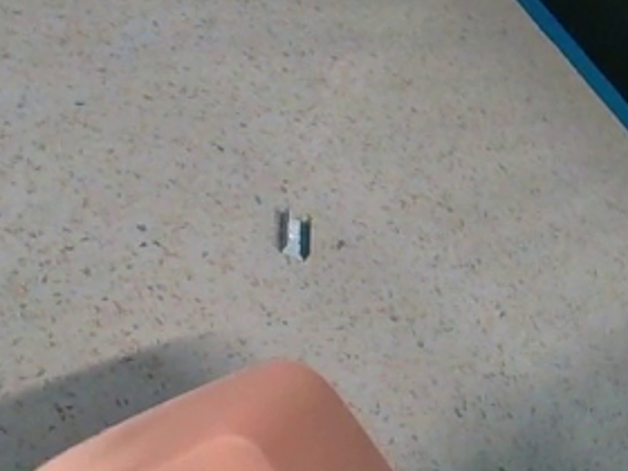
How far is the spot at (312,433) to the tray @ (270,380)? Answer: Approximately 3cm.
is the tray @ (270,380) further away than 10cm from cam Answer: Yes.
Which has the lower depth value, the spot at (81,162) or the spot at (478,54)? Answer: The spot at (81,162).
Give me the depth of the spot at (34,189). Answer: Approximately 34cm.
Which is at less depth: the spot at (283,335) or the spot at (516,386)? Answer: The spot at (283,335).
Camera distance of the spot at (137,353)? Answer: Approximately 32cm.
